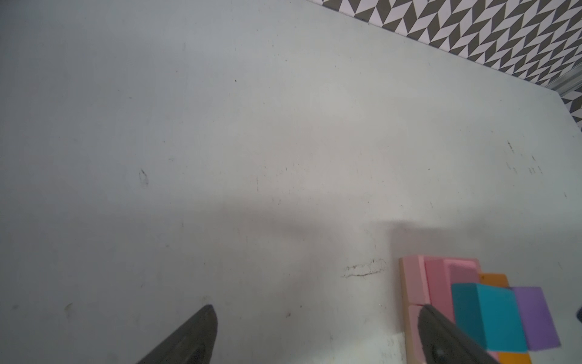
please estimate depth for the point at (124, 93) 13 centimeters
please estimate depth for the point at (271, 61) 19 centimeters
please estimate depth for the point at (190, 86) 15 centimeters
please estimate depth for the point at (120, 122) 13 centimeters
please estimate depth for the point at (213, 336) 9 centimeters
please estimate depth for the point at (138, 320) 10 centimeters
